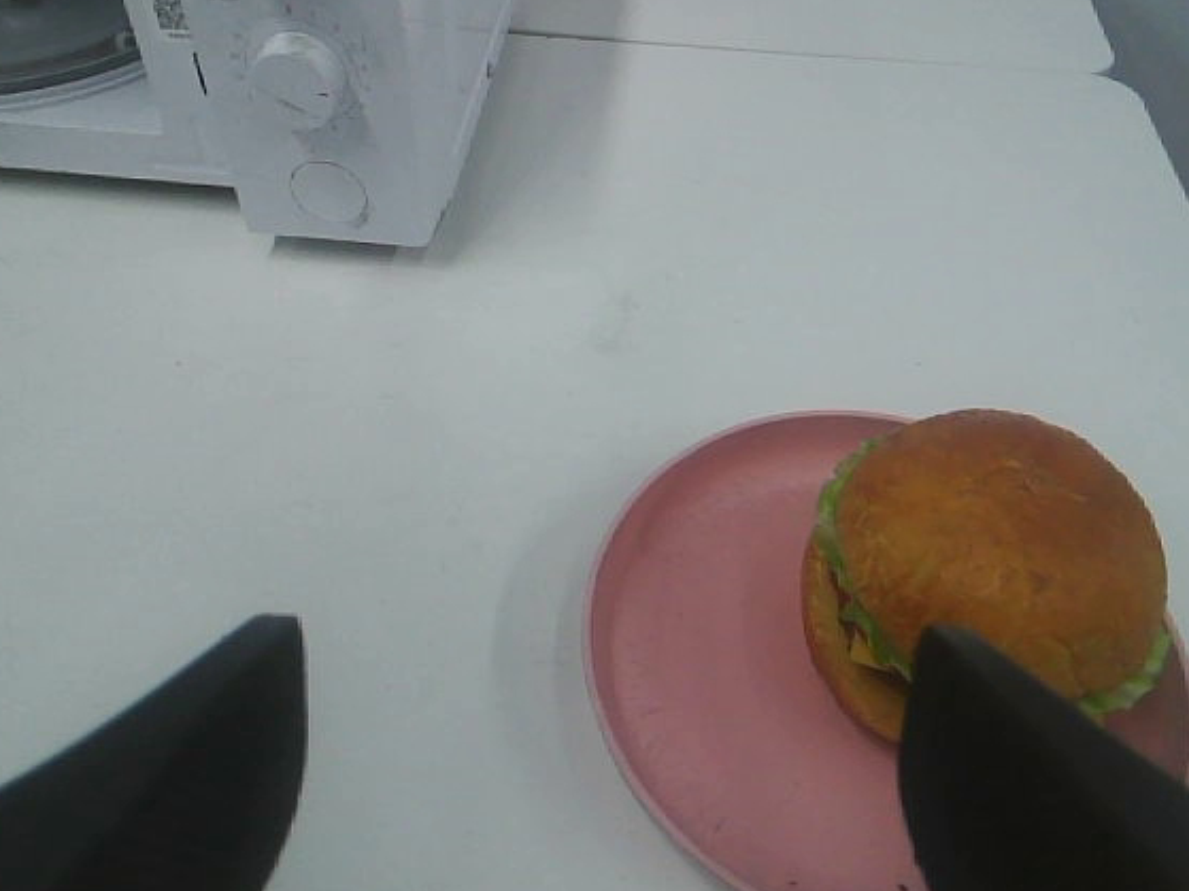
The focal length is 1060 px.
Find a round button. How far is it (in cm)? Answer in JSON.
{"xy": [328, 192], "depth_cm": 49.8}
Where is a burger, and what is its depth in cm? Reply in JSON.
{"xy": [981, 522], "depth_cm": 31.4}
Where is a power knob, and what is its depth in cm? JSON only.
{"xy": [300, 81], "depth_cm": 43.9}
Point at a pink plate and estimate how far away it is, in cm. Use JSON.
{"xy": [730, 741], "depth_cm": 37.3}
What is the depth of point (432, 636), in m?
0.399
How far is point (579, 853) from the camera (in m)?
0.349
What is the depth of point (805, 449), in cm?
44.7
